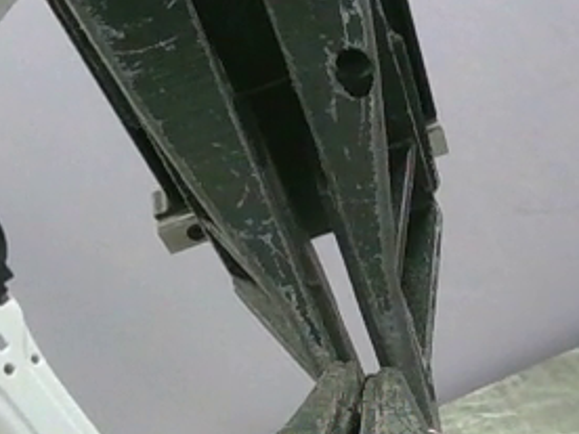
**Question:** Tell me the distance between the camera and point (460, 290).
a) 1274 millimeters b) 2023 millimeters c) 803 millimeters d) 3212 millimeters
**Answer:** c

**Question:** From the camera, how far is point (380, 210)?
a) 1046 millimeters b) 561 millimeters c) 301 millimeters d) 162 millimeters
**Answer:** d

**Question:** distance from camera to point (164, 19)?
a) 253 millimeters b) 627 millimeters c) 161 millimeters d) 398 millimeters
**Answer:** c

**Question:** Give the depth of point (200, 349) relative to the camera.
a) 785 millimeters b) 1324 millimeters
**Answer:** a

**Question:** If I'm looking through this camera, how far away is point (194, 135)?
a) 166 millimeters b) 356 millimeters
**Answer:** a

**Question:** Check: point (338, 361) nearer than 100 millimeters to camera?
a) Yes b) No
**Answer:** b

